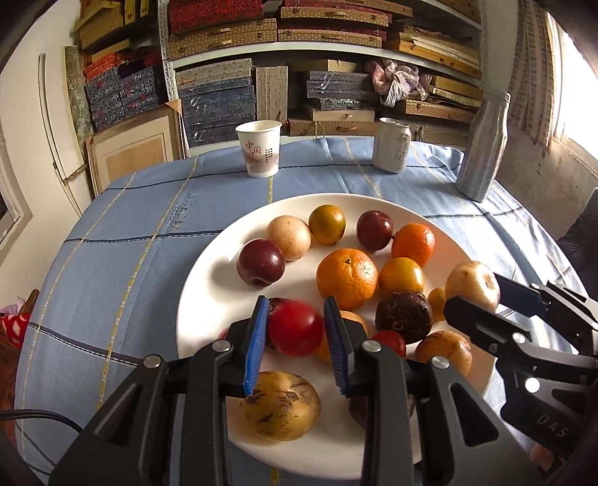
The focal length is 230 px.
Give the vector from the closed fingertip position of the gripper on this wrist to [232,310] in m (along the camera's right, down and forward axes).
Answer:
(-0.051, 0.017, 0.046)

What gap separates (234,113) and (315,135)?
1.444 ft

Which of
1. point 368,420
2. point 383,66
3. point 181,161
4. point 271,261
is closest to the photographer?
point 368,420

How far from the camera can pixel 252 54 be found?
0.848 meters

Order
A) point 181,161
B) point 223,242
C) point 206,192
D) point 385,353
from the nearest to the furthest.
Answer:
point 385,353 → point 223,242 → point 206,192 → point 181,161

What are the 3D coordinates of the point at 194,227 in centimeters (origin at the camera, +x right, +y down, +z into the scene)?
(-12.9, -2.4, 27.2)

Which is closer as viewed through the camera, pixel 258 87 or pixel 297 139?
pixel 258 87

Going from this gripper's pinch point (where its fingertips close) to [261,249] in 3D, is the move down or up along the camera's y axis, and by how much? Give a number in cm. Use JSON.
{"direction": "up", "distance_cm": 3.3}

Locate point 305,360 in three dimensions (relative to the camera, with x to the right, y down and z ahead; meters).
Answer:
(0.007, 0.080, 0.148)

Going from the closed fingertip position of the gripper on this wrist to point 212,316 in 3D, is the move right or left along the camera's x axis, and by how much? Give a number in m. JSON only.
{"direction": "left", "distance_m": 0.064}

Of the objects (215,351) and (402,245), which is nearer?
(215,351)

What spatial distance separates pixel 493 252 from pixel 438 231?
0.407ft

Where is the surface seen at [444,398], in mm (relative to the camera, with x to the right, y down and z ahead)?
(45, 46, 47)

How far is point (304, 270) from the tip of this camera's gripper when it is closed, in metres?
0.080

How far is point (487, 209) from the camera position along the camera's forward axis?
0.296 meters

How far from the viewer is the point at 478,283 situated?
9.8 centimetres

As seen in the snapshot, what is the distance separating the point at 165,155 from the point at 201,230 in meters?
0.979

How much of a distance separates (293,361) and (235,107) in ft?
3.924

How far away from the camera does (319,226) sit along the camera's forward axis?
0.704 ft

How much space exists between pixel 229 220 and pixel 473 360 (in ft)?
0.969

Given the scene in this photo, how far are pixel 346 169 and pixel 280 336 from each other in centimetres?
33.8

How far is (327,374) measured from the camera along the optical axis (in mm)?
140

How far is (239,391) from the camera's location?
2.54 inches

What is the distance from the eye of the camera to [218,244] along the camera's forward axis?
0.649 feet

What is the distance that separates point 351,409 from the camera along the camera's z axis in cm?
10.7

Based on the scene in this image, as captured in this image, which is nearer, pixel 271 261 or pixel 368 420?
pixel 368 420

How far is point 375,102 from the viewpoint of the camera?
1025mm
